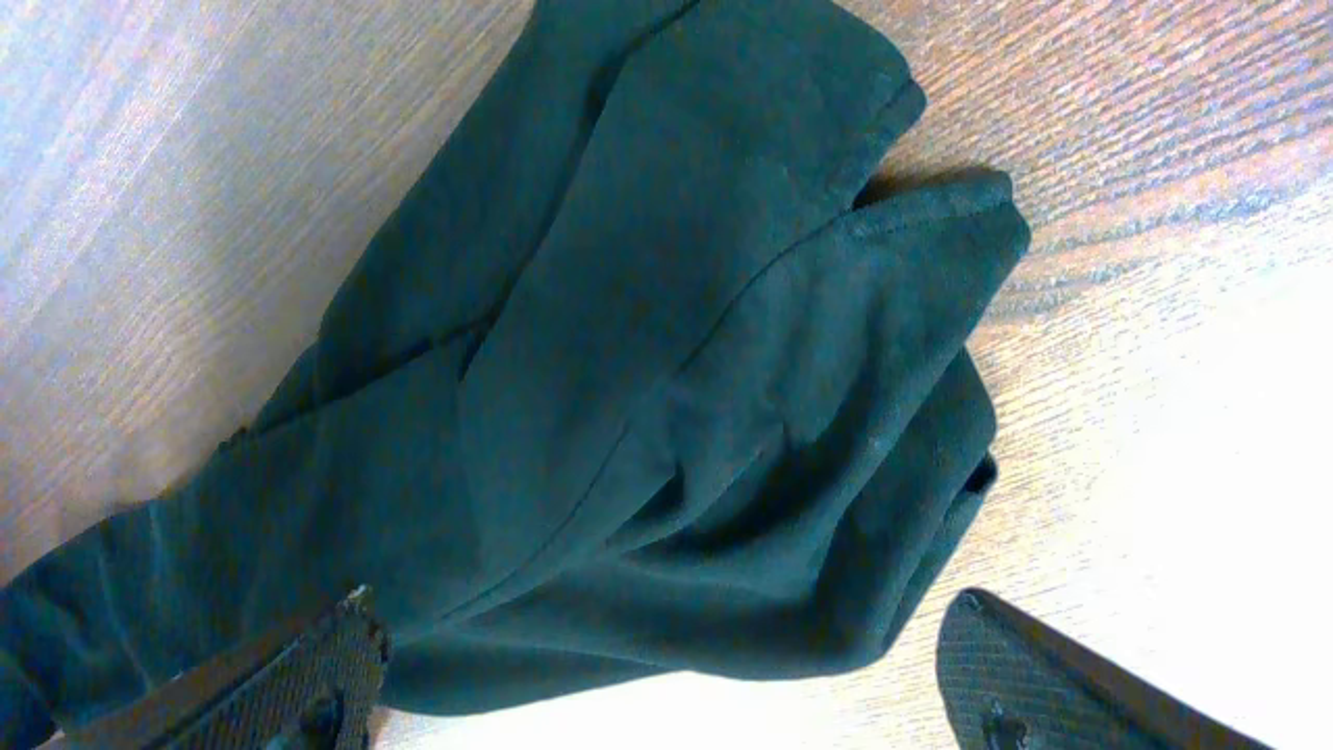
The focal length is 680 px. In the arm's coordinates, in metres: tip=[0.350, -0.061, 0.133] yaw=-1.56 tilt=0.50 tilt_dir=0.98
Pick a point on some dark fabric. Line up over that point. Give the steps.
Dark fabric: at (621, 430)
Where the gripper would land: (829, 431)
Error right in the picture ≈ -0.066 m
Error up in the picture ≈ -0.003 m
Picture right, in the arm's axes = (cos(yaw), sin(yaw)) = (cos(-1.56), sin(-1.56)) = (0.011, -1.000)
Picture up, in the arm's axes = (-sin(yaw), cos(yaw)) = (1.000, 0.011)
Move = error right × picture right + error up × picture up = -0.066 × (0.011, -1.000) + (-0.003) × (1.000, 0.011) = (-0.004, 0.066) m
Target = tip + move = (0.350, -0.061) + (-0.004, 0.066) = (0.346, 0.005) m
Length of the move = √((-0.004)² + 0.066²) = 0.066 m
Lined up before the move (within 0.02 m)? 0.066 ≥ 0.02, so no
